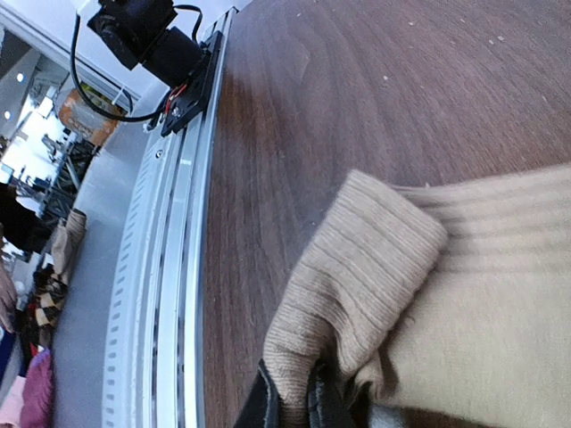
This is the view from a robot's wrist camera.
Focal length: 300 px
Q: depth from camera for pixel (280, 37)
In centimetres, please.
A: approx. 22.9cm
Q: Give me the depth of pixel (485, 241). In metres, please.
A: approx. 0.077m
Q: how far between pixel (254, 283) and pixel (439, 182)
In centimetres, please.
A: approx. 8.7cm
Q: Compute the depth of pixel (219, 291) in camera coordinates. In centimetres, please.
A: approx. 14.5cm
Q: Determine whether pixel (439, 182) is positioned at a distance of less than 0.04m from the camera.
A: no
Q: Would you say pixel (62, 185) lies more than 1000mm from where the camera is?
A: yes
